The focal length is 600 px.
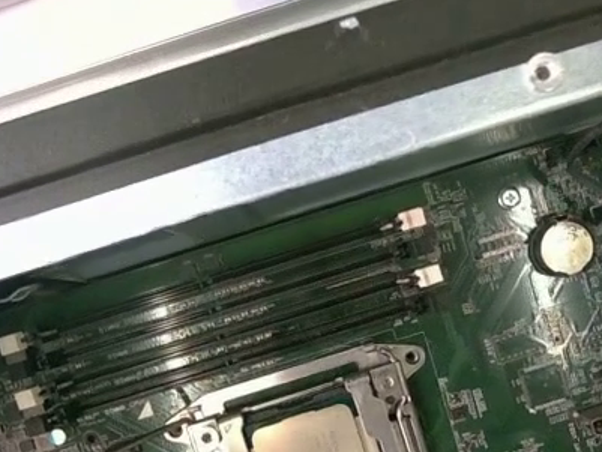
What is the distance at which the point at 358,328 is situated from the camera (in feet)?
0.735

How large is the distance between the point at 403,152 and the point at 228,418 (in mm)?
167

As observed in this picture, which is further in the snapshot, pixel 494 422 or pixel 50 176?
pixel 494 422

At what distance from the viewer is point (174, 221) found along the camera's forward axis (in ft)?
0.258

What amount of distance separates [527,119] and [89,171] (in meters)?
0.058

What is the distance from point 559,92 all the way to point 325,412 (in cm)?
16.5

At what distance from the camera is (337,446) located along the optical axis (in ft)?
0.707

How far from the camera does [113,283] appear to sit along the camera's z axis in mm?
230

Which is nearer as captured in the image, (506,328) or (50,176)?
(50,176)

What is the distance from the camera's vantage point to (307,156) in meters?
0.078

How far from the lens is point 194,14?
0.259 meters

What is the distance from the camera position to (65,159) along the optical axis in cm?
7.8

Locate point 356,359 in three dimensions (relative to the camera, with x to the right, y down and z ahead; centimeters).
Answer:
(2.1, 5.1, 22.3)

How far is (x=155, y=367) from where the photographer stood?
227 mm

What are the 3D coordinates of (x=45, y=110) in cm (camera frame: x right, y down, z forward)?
(-3.2, -1.5, 7.8)

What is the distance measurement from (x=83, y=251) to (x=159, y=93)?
0.023 m

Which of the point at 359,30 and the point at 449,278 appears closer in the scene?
the point at 359,30

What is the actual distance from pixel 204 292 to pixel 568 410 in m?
0.149

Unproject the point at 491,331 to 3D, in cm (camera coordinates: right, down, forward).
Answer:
(7.4, 4.1, 22.4)

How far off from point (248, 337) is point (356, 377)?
44 millimetres

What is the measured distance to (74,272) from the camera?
0.728 ft
